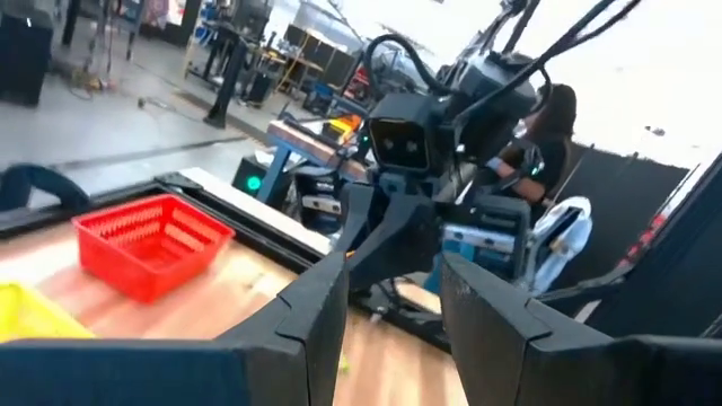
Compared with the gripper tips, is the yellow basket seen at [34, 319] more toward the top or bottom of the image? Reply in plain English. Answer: The yellow basket seen at [34, 319] is closer to the bottom edge than the gripper tips.
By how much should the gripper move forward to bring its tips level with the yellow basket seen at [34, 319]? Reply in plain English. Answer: Counting only the direction the gripper points, the yellow basket seen at [34, 319] is ahead of the jaw tips by 13.7 centimetres.
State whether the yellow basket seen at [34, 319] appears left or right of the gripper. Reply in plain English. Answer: To grasp the yellow basket seen at [34, 319], the jaws have to slide left.
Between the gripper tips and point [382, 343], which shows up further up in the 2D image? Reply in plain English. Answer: The gripper tips are further up in the 2D image.
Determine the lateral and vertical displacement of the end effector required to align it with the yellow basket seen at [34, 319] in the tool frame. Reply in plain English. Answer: To center the yellow basket seen at [34, 319] on the tool axis, the gripper moves 26.6 centimetres left and 12.3 centimetres down.
